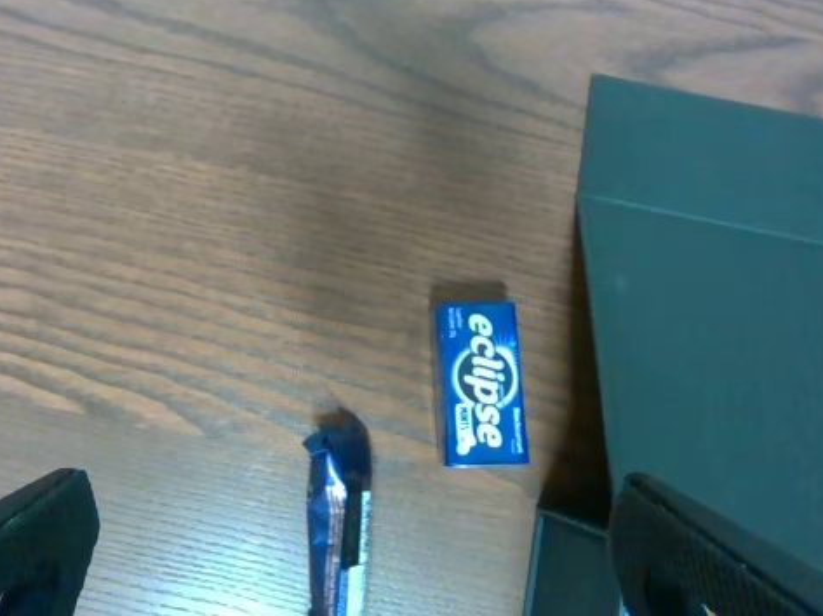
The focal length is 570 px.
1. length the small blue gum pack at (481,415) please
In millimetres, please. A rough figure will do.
76
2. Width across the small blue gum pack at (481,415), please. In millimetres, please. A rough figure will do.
40
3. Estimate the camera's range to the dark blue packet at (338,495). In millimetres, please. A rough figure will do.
247
